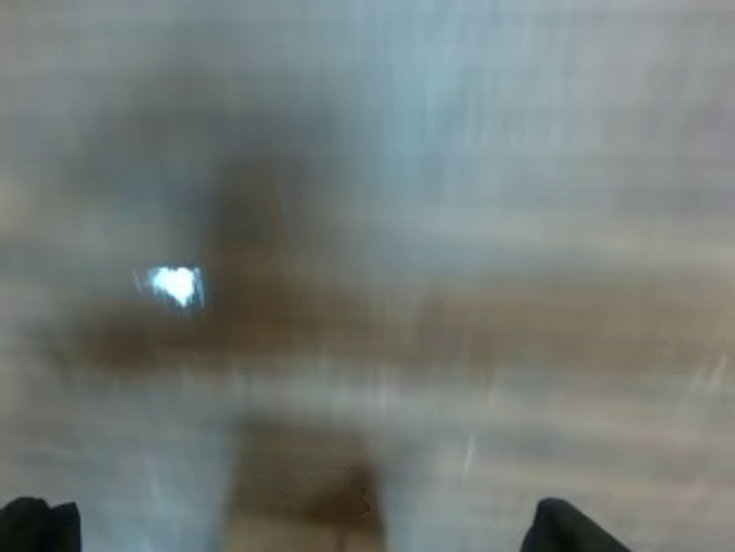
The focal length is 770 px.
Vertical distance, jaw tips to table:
39 mm
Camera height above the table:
131 mm
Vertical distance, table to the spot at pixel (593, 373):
0 mm
